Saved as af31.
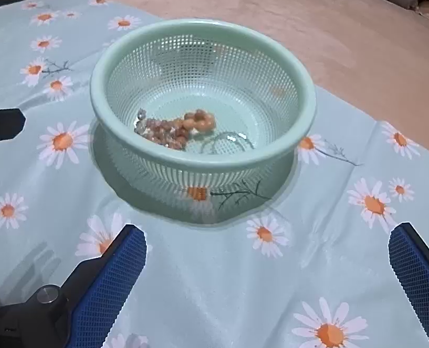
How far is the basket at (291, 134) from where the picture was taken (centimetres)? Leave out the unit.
25.0

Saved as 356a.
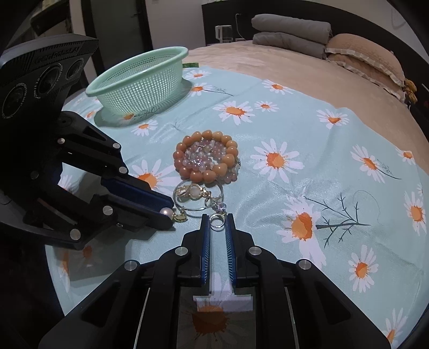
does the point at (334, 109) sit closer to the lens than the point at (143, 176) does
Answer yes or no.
no

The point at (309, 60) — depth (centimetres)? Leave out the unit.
58.3

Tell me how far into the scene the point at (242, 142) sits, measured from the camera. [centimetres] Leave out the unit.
17.7

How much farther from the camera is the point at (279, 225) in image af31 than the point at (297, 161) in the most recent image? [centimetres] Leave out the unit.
12.8

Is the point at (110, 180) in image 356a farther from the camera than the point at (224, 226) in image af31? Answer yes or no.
no

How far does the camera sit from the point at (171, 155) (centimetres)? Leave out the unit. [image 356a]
17.4

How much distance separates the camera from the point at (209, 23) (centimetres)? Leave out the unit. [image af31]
34.0

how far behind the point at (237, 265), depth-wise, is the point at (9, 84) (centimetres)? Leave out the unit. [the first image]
10.4

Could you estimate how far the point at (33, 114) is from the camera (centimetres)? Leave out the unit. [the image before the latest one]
32.5

